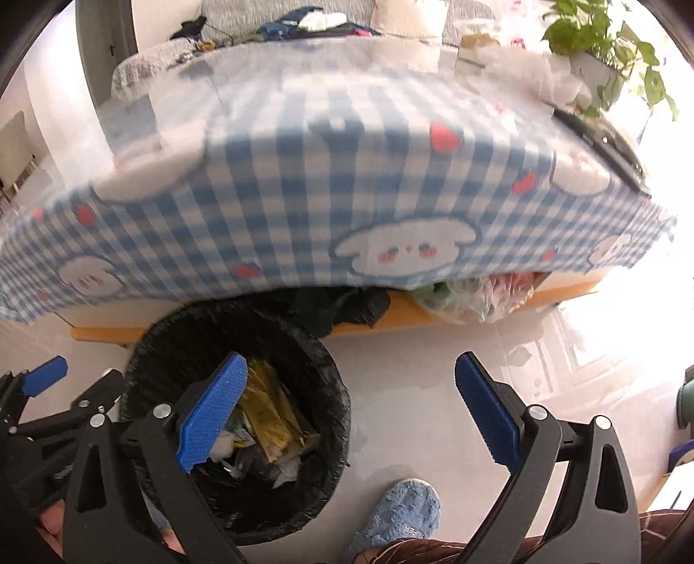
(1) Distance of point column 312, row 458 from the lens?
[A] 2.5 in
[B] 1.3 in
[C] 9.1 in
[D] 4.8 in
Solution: [C] 9.1 in
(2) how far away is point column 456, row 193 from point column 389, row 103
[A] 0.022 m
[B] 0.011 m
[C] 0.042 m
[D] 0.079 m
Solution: [D] 0.079 m
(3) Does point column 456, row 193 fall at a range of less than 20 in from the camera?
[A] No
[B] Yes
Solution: [B] Yes
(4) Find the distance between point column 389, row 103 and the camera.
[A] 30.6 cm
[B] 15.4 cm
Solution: [B] 15.4 cm
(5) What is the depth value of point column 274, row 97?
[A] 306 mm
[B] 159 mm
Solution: [B] 159 mm
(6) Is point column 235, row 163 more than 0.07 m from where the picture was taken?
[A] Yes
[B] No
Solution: [A] Yes
